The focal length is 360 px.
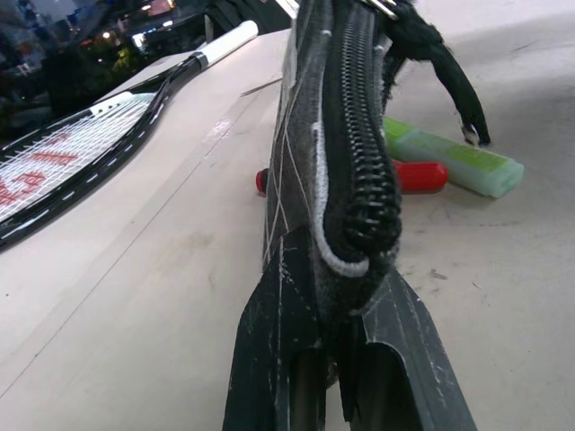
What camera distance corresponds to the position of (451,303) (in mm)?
151

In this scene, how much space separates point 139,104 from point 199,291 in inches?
15.02

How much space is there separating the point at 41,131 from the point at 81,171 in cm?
23.7

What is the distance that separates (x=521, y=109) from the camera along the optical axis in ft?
0.793

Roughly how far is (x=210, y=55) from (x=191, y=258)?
47.2 centimetres

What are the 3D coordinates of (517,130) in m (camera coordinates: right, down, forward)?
(0.149, -0.056, 0.227)

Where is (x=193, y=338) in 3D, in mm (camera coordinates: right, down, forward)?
(-47, 62, 178)

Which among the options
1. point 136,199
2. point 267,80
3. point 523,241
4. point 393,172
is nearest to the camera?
point 393,172

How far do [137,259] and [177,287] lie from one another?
0.175ft

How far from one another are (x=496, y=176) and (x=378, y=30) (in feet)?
0.384

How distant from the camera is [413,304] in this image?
67 mm

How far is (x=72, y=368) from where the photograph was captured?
0.186 metres

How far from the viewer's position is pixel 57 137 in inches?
18.89

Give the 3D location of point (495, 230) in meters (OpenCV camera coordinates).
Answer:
(0.103, 0.007, 0.173)

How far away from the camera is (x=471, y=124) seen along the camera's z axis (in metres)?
0.186

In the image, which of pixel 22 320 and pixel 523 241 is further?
pixel 22 320

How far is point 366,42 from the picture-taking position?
0.295 feet

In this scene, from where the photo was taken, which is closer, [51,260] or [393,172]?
[393,172]

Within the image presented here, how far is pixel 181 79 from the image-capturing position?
547 mm

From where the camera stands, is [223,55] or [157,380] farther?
[223,55]

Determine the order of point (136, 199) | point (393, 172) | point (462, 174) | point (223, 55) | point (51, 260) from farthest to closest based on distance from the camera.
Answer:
1. point (223, 55)
2. point (136, 199)
3. point (51, 260)
4. point (462, 174)
5. point (393, 172)

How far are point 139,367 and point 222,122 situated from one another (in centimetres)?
28.2

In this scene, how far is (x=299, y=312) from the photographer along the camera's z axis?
0.064m
